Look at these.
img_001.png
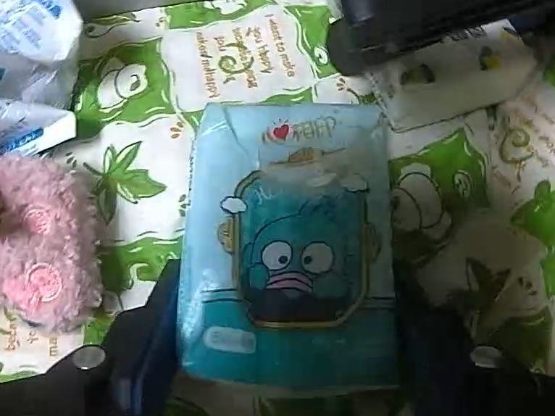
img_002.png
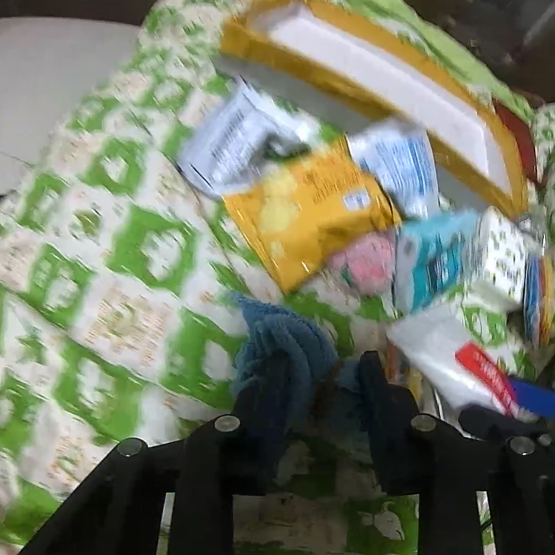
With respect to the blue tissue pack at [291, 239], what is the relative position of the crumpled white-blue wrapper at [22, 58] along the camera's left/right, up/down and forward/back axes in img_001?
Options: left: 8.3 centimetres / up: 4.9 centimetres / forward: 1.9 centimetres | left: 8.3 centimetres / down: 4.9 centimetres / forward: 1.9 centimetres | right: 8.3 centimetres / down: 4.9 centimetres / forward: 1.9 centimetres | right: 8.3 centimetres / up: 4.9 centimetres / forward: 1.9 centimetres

left: 8.3 centimetres / up: 4.9 centimetres / forward: 1.9 centimetres

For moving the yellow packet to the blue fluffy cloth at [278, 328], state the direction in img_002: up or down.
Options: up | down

down

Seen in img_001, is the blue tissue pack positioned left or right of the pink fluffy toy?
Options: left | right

right

